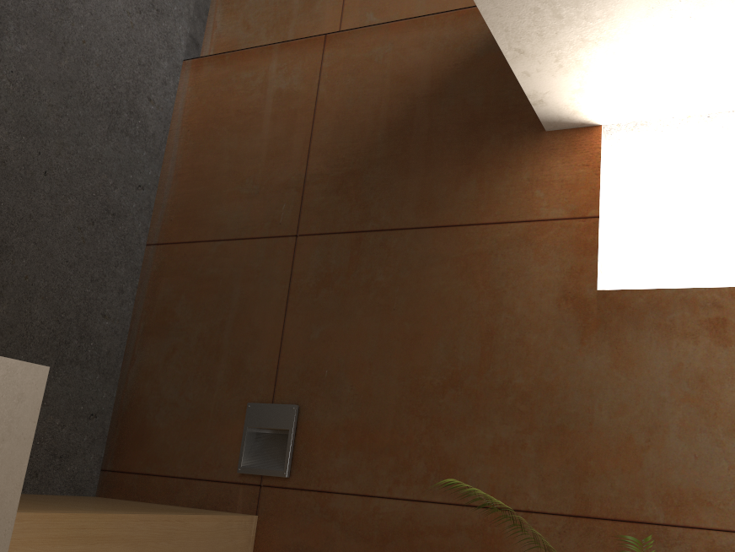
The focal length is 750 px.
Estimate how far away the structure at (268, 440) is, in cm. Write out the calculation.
Endpoints: (273, 403), (263, 475)
Real span ≈ 27.2 cm
Span in pixels = √((273 - 263)² + (475 - 403)²) = 73 px
Depth = focal length × real span / span in pixels = 750 × 27.2 / 73 = 279.5 cm
